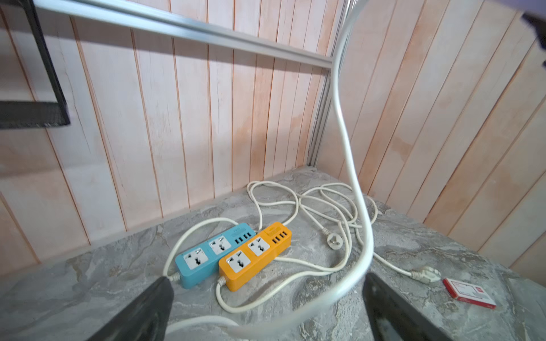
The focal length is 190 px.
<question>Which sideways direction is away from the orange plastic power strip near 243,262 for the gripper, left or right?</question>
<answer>Right.</answer>
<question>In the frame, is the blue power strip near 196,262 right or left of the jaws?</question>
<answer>Left.</answer>
